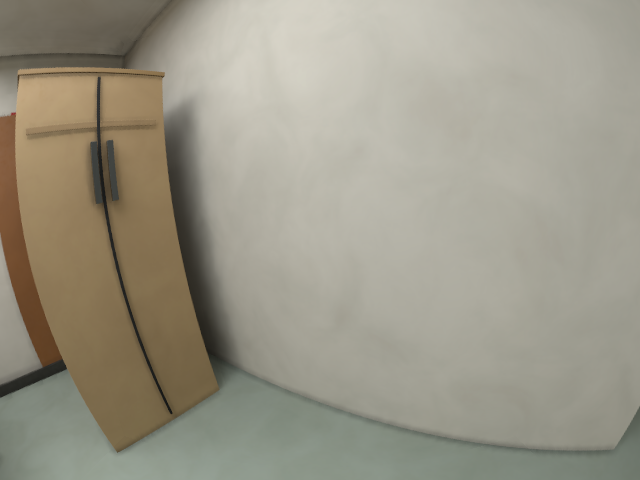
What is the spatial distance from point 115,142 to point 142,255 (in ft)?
1.77

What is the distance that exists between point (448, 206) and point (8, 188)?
109.41 inches

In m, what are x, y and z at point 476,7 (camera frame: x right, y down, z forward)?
(0.484, -0.718, 0.597)

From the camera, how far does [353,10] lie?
32.15 inches

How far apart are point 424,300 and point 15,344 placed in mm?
2840

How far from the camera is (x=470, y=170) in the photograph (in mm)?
766

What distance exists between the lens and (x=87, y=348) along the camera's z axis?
917 millimetres

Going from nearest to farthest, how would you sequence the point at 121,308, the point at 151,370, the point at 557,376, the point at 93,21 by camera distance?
the point at 557,376
the point at 121,308
the point at 151,370
the point at 93,21

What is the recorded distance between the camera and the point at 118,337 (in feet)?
3.45

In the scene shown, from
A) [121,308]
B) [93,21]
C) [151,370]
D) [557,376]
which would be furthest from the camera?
[93,21]

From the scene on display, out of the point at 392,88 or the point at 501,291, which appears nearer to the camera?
the point at 501,291

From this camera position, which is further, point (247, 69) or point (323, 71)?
point (247, 69)

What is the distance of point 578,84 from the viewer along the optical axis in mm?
502

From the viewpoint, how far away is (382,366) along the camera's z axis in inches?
43.43

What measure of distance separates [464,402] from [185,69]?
222.2 centimetres

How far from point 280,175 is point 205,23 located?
1.09m

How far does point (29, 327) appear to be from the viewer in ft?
4.49

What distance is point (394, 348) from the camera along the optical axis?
3.454 feet

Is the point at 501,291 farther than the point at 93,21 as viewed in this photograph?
No

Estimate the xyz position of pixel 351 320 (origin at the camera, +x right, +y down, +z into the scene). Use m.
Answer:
(0.128, 0.326, 1.139)

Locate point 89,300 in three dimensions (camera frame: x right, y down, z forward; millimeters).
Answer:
(-989, 260, 950)

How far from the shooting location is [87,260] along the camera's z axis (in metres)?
0.95

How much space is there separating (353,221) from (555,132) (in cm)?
74.2
